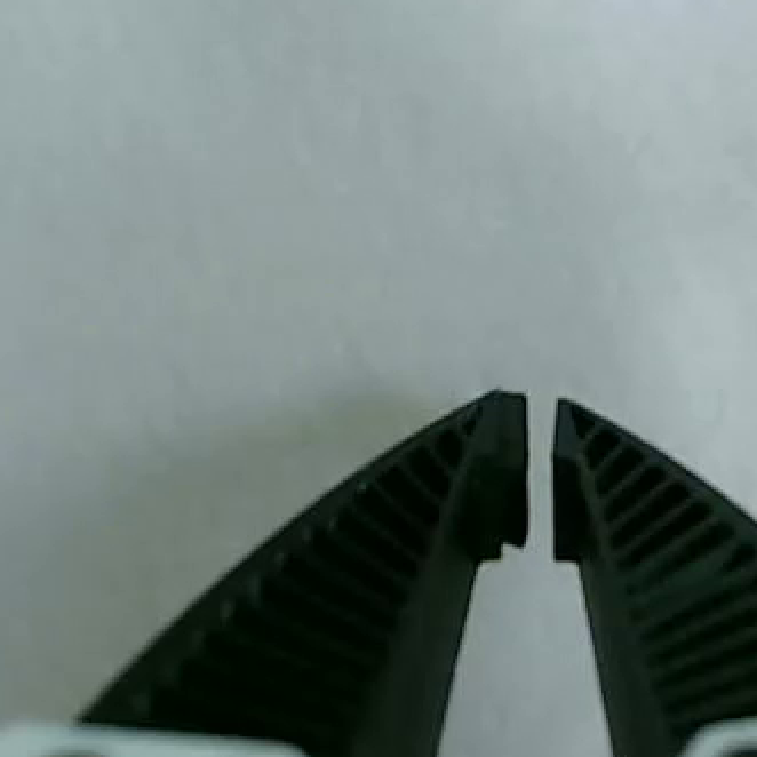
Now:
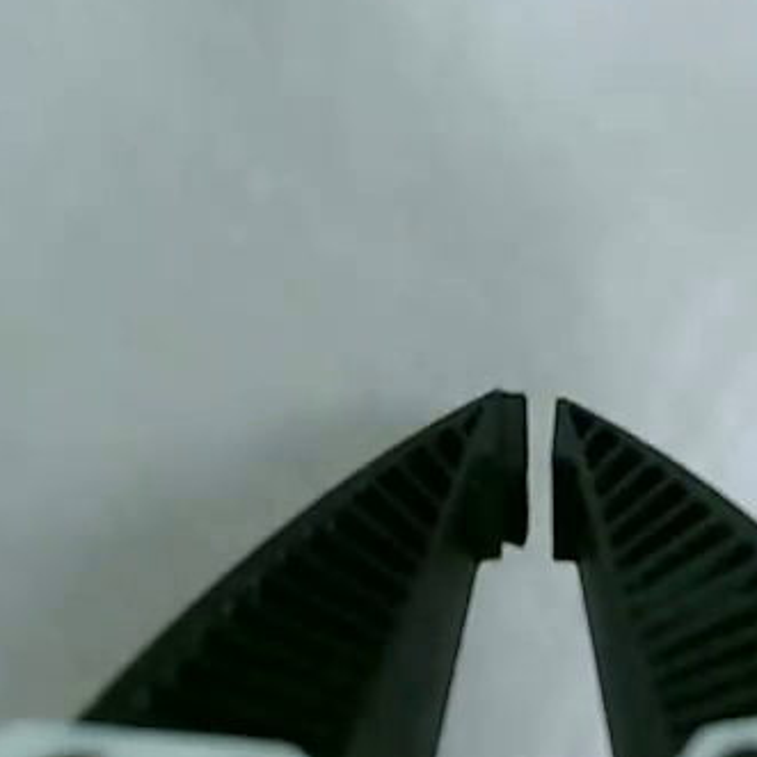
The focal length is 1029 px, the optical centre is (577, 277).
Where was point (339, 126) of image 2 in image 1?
[469, 52]
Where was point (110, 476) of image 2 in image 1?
[158, 371]
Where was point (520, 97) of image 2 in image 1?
[665, 58]
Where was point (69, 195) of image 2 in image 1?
[168, 69]
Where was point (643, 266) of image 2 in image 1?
out of view
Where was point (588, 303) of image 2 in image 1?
[698, 284]
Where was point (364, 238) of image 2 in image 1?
[474, 173]
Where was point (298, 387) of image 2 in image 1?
[375, 315]
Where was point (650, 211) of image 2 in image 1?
out of view
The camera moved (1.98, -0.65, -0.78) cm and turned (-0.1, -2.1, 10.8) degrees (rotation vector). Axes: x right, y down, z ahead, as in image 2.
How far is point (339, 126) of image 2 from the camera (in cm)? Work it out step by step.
Same point in image 1: (469, 52)
Lens distortion: small
Corrected for the turn = (469, 52) rotated by (0.1, 2.1, -10.8) degrees = (467, 72)
Shift in x = 467 - 339 = 128 px
Pixels from centre = 467 - 577 = -110 px
Depth = (focal length · move right - pixels from centre · move ahead) / shift = (1029 · 1.98 - (-110) · (-0.78)) / 128 = (2037.42 - 85.8) / 128 = 1951.62 / 128 = 15.2 cm
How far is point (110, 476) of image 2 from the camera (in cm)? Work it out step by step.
Same point in image 1: (158, 371)
Lens distortion: small
Corrected for the turn = (158, 371) rotated by (0.1, 2.1, -10.8) degrees = (226, 440)
Shift in x = 226 - 110 = 116 px
Pixels from centre = 226 - 577 = -351 px
Depth = (focal length · move right - pixels from centre · move ahead) / shift = (1029 · 1.98 - (-351) · (-0.78)) / 116 = (2037.42 - 273.78) / 116 = 1763.64 / 116 = 15.2 cm
